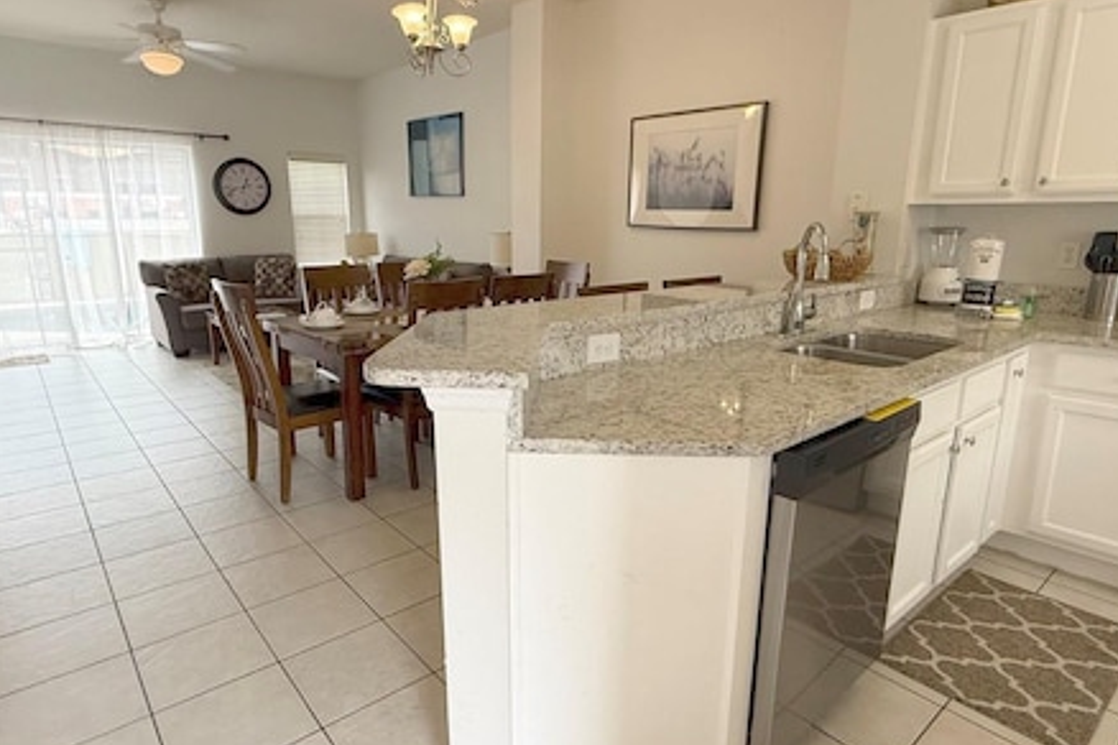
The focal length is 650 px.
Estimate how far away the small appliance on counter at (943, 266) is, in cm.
285.2
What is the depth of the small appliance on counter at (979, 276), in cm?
265.2
